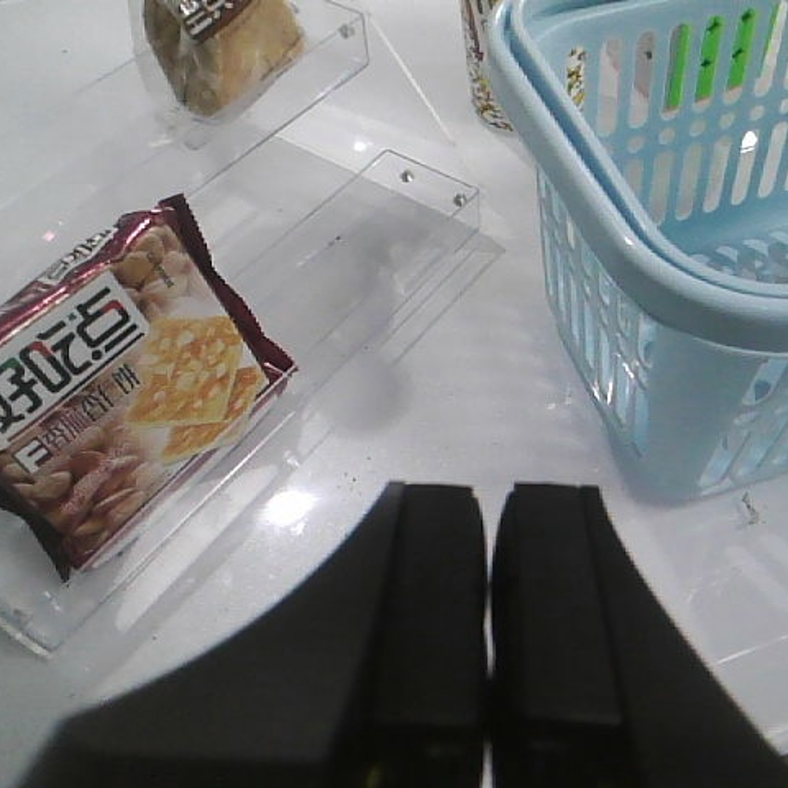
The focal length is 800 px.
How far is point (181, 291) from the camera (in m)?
0.379
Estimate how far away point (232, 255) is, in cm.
53.3
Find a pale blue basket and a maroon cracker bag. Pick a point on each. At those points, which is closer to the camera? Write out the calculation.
Pale blue basket: pixel (739, 156), depth ≈ 47.9 cm
Maroon cracker bag: pixel (125, 365), depth ≈ 36.5 cm
Compare the depths: 36.5 < 47.9
Answer: maroon cracker bag
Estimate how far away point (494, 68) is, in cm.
34.0
